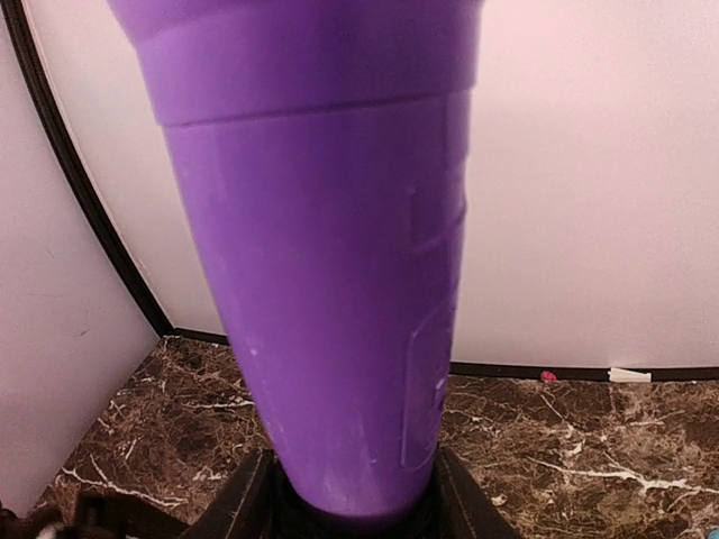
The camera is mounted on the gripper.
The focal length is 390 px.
Prompt: Range to the point at <127, 490>, in cm?
Response: 43.0

Prompt: What depth does the camera see the point at <518, 167> at, in cm?
Response: 34.4

Prompt: camera-to-point at <528, 34> minus camera-to-point at <242, 273>, in cm?
Response: 21.4

Prompt: How far is the point at <84, 465> from where the picture was taken, in cm?
Response: 47.5

Prompt: What's the camera's distance to the point at <345, 58>, in cm?
Response: 3.7

Prompt: What's the camera depth reading for the point at <111, 121>, in cm?
Response: 48.4

